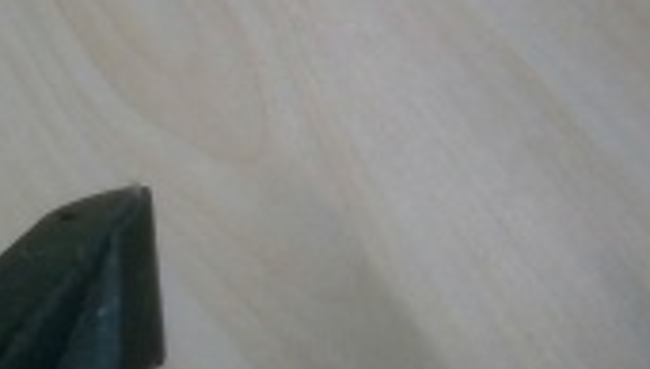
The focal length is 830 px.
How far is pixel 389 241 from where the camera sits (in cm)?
13.6

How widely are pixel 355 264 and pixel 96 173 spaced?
0.161 feet

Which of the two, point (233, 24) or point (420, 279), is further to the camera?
point (233, 24)

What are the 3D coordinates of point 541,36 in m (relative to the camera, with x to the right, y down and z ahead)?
(0.039, -0.027, 0.147)

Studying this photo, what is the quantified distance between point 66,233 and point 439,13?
0.293 ft

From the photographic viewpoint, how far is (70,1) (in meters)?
0.164

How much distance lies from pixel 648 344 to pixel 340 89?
6.7cm

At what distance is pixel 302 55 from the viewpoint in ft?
0.500

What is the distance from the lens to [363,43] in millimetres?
152

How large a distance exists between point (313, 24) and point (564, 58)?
4.6 centimetres

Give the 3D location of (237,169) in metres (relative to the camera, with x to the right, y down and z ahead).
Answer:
(-0.015, -0.003, 0.145)

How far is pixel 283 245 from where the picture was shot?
0.138m

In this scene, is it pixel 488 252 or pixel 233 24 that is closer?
pixel 488 252

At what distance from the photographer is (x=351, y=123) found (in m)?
0.145

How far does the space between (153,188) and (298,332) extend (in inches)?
1.44

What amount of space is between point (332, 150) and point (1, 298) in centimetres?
7.8

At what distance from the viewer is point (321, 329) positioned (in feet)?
0.432

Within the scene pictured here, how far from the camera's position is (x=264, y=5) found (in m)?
0.158

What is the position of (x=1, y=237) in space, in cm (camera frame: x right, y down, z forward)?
(-5.5, 0.9, 14.6)

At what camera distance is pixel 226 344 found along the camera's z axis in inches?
5.24
